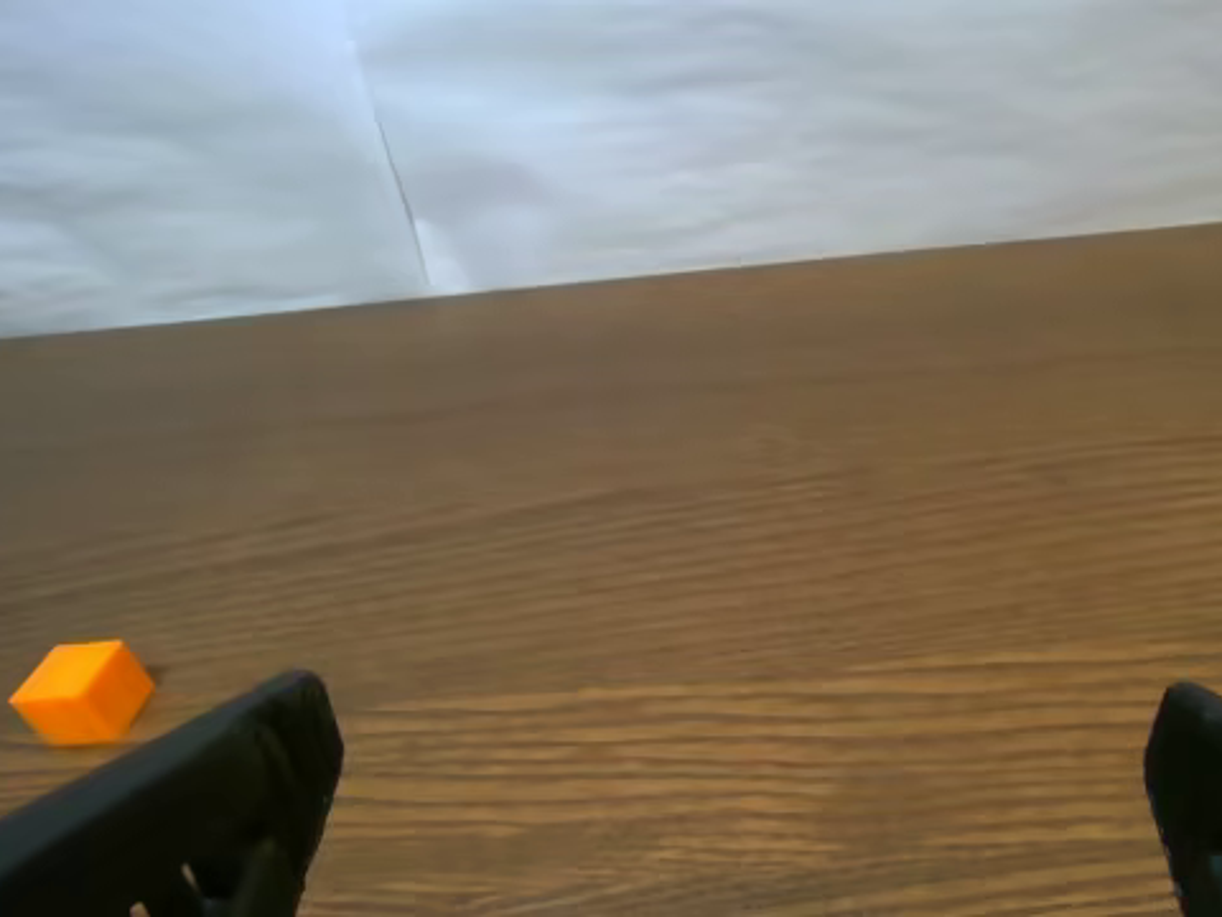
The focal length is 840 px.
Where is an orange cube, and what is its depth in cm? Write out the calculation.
Pixel: (82, 696)
Edge pixels: (47, 655), (123, 730)
Span in the image = √((123 - 47)² + (730 - 655)²) = 107 px
Real span ≈ 4.1 cm
Distance = focal length × real span / span in the image = 840 × 4.1 / 107 = 32.2 cm
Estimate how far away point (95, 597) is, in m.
0.38
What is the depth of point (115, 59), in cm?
53.2
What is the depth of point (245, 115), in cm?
55.3
